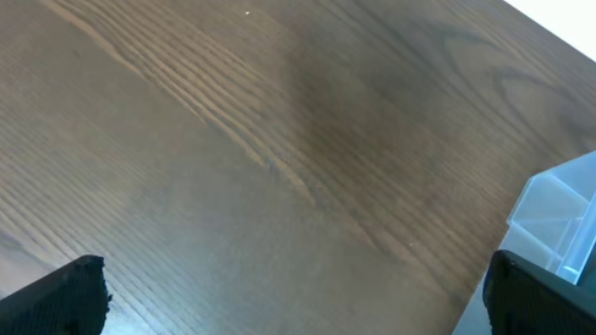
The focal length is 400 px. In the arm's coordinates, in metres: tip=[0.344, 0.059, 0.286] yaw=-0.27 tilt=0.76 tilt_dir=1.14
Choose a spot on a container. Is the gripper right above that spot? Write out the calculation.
Container: at (594, 217)
Where the gripper would land: (238, 258)
Error right in the picture ≈ 0.248 m
Error up in the picture ≈ 0.031 m
Picture right, in the arm's axes = (cos(yaw), sin(yaw)) = (cos(-0.27), sin(-0.27)) = (0.964, -0.267)
Picture up, in the arm's axes = (-sin(yaw), cos(yaw)) = (0.267, 0.964)
Move = error right · picture right + error up · picture up = 0.248 · (0.964, -0.267) + 0.031 · (0.267, 0.964) = (0.247, -0.036) m
Goal = tip + move = (0.344, 0.059) + (0.247, -0.036) = (0.591, 0.023) m
Length of the move = √(0.247² + (-0.036)²) = 0.250 m
Lined up (within 0.02 m)? 0.250 ≥ 0.02, so no
